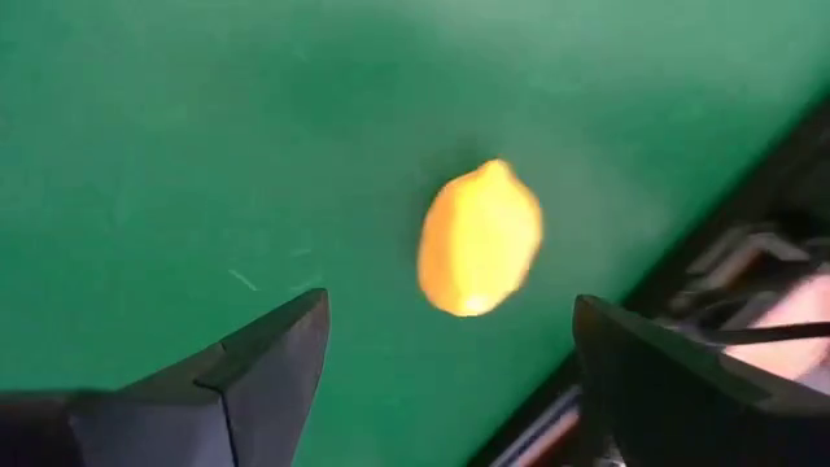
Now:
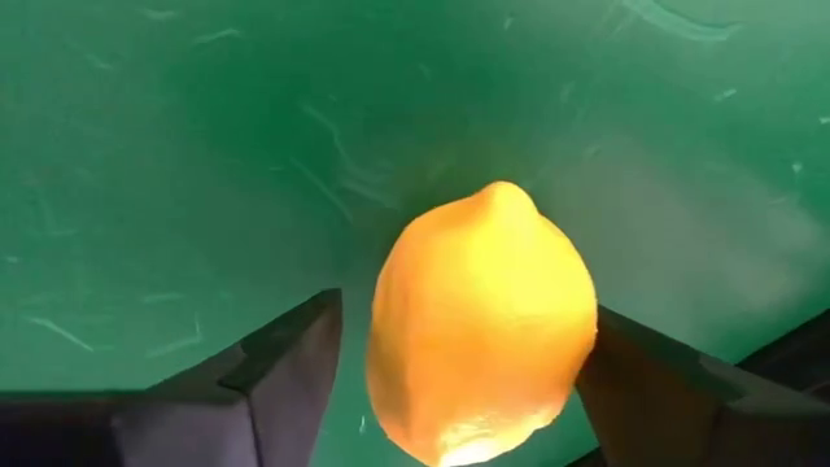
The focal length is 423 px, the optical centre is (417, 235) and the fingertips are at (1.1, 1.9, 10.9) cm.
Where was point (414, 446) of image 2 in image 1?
[447, 304]
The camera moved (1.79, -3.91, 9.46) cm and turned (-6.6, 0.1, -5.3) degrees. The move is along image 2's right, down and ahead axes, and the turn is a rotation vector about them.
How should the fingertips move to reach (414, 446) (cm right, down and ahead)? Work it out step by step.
Match in image 1: (447, 304)
Lens distortion: small
Without the rotation = (447, 304) rotated by (6.6, -0.1, 5.3) degrees = (442, 257)
Disparity in y = 257 - 446 = -189 px
Pixels from centre = 257 - 235 = 22 px
Depth = (focal length * move down - pixels from centre * move ahead) / disparity = (423 * (-3.91) - 22 * 9.46) / (-189) = (-1653.93 - 208.12) / (-189) = -1862.05 / (-189) = 9.9 cm
Right of the camera = (x - centre x) * depth / focal length = (414 - 417) * 9.9 / 423 = -0.1 cm
Down from the camera = (y - centre y) * depth / focal length = (446 - 235) * 9.9 / 423 = 4.9 cm
From the fingertips = (right, down, depth) - fingertips = (-0.1, 4.9, 9.9) - (1.1, 1.9, 10.9) = (-1.2, 3.0, -1.0) cm
Between the fingers? no
